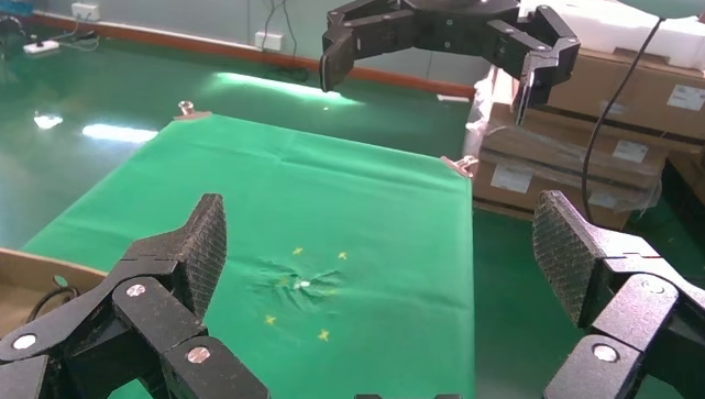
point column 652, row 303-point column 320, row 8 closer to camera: point column 652, row 303
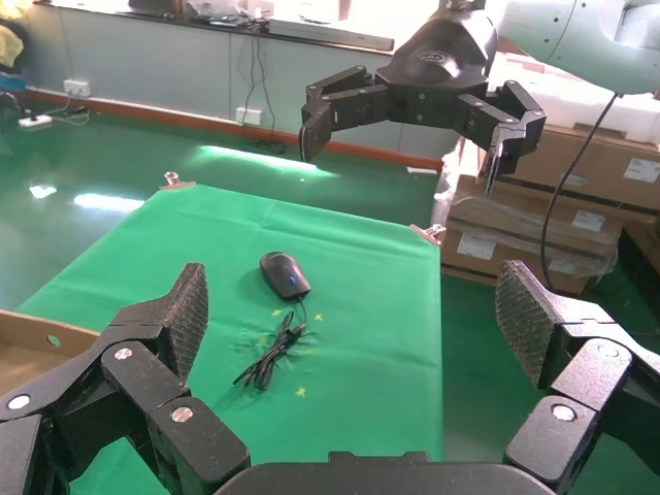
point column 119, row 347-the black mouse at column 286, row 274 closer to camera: point column 119, row 347
